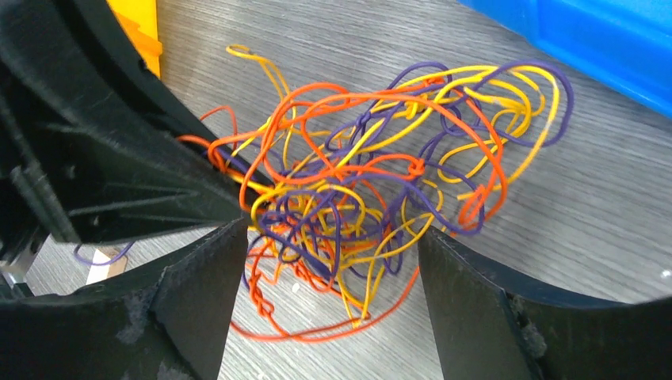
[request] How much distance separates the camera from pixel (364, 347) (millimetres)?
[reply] 186 mm
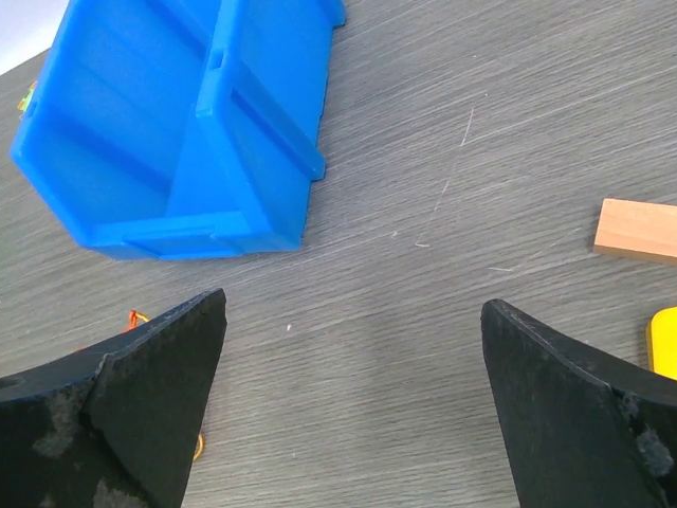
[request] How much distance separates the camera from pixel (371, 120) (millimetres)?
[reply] 315 mm
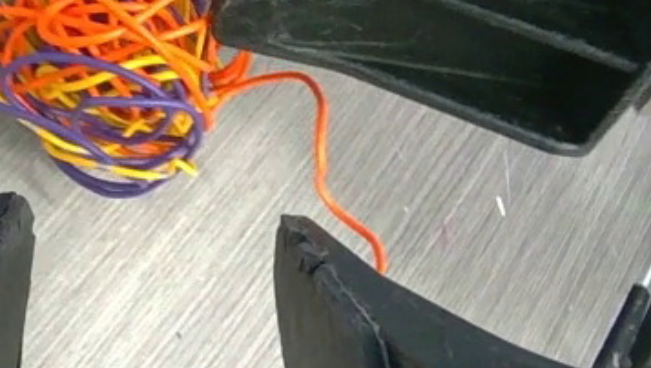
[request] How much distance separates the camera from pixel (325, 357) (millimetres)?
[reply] 104 mm
